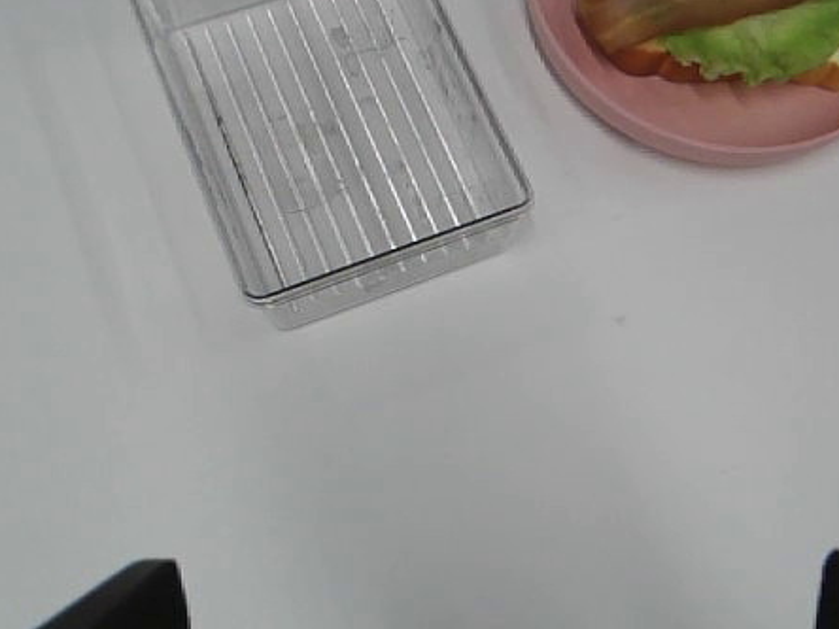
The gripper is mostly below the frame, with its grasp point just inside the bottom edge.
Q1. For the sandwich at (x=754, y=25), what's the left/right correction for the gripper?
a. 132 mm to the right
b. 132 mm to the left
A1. a

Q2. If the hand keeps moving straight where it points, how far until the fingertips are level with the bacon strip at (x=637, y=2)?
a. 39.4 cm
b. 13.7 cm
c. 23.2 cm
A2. a

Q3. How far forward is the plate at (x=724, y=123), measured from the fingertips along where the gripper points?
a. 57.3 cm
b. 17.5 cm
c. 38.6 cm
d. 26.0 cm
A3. c

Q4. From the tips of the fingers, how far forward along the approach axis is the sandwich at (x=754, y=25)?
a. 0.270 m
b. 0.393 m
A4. b

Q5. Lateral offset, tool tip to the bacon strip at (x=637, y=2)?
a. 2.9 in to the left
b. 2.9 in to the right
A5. b

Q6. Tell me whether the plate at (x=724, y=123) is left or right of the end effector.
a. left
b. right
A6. b

